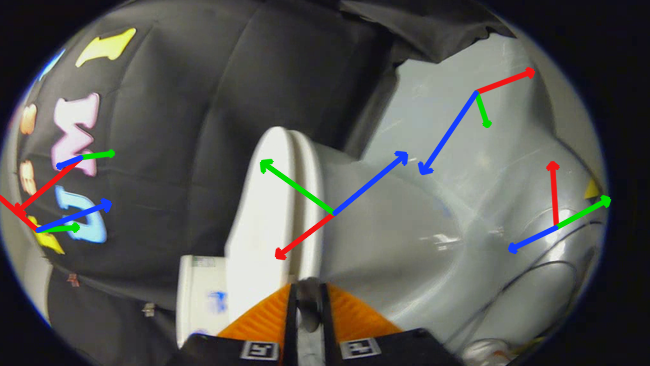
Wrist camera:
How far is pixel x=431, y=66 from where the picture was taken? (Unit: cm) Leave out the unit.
53.7
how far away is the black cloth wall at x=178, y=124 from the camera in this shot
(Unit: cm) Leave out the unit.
51.7
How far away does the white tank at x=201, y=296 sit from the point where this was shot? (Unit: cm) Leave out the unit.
37.9
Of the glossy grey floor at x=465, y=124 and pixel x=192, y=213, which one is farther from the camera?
pixel x=192, y=213
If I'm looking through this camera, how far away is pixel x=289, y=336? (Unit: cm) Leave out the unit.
7.1
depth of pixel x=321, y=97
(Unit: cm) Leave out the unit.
66.1
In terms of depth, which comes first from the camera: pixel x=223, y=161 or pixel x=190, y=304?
pixel x=190, y=304
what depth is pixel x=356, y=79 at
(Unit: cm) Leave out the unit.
67.1
